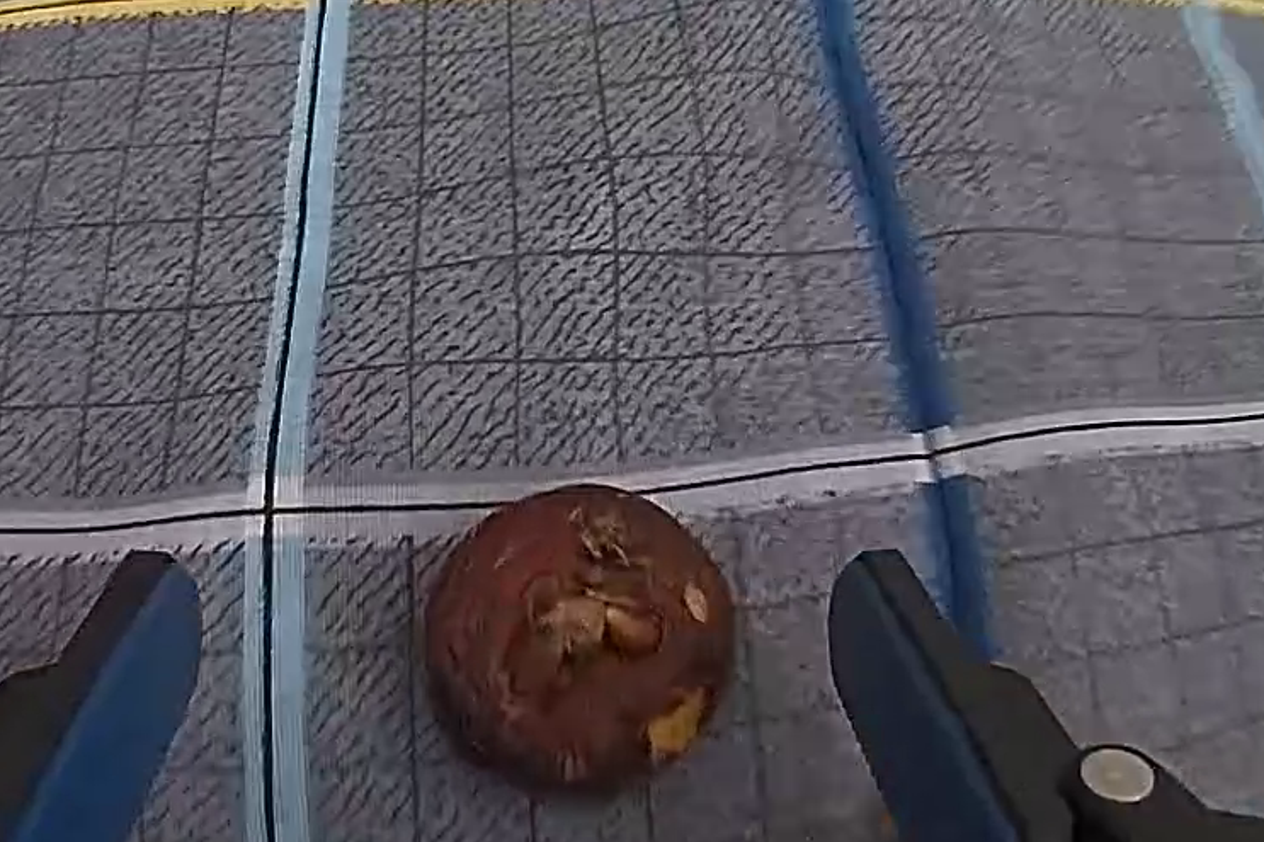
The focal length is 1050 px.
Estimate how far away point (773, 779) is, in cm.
13.5
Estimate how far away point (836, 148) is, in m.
0.186
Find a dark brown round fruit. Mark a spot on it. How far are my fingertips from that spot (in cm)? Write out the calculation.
Where the fingertips would meet: at (518, 566), depth ≈ 13.1 cm
Dark brown round fruit: at (579, 628), depth ≈ 12.3 cm
Forward = object depth − fingertip depth = 12.3 − 13.1 = -0.8 cm
Right of the fingertips ≈ 0.7 cm
Down from the fingertips ≈ 0.6 cm
Straight-line distance = √(forward² + right² + down²) = √((-0.8)² + 0.7² + 0.6²) = 1.2 cm
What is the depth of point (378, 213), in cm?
17.7
